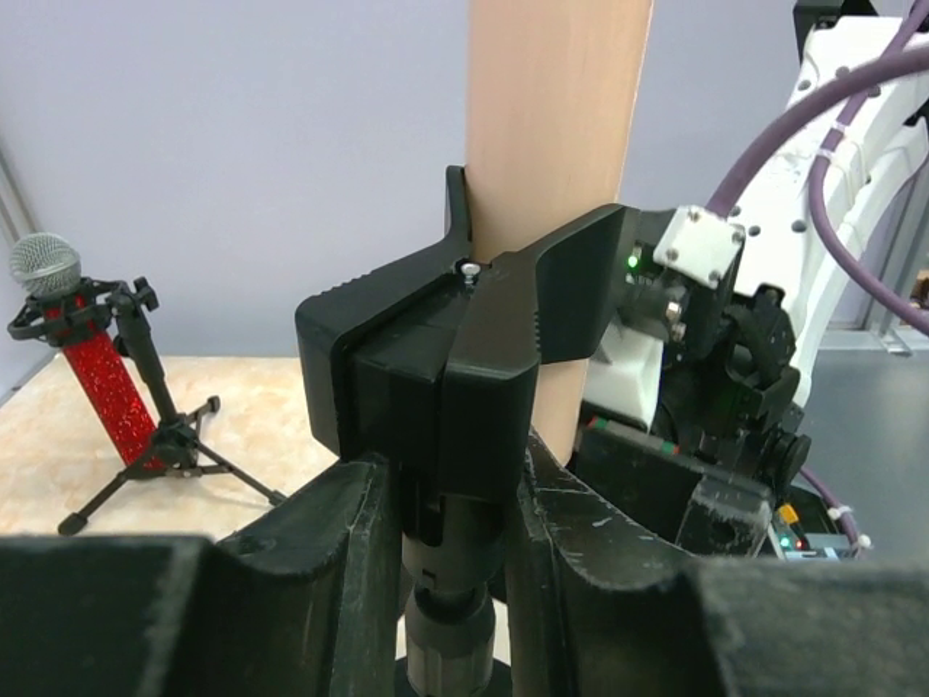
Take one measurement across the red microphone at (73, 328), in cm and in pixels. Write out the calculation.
Physical size ~ 17.5 cm
Edges: (10, 255), (149, 414)
Size in the image = sqrt((149 - 10)**2 + (414 - 255)**2) = 211 px
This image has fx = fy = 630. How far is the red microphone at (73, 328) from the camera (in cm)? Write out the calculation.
Depth = focal length * physical size / size in the image = 630 * 17.5 / 211 = 52.3 cm
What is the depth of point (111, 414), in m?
0.559
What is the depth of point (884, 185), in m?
0.392
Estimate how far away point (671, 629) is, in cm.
4.2
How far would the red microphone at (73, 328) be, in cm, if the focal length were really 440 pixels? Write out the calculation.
Depth = focal length * physical size / size in the image = 440 * 17.5 / 211 = 36.5 cm
